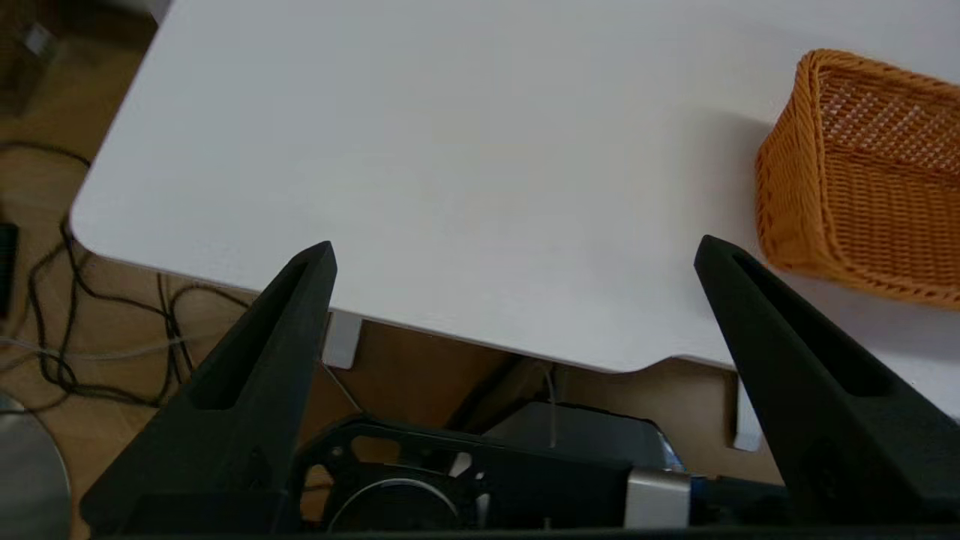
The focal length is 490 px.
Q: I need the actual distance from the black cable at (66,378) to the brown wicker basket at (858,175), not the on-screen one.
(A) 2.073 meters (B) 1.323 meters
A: (B) 1.323 meters
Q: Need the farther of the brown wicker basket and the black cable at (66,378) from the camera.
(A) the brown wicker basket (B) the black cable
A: (B) the black cable
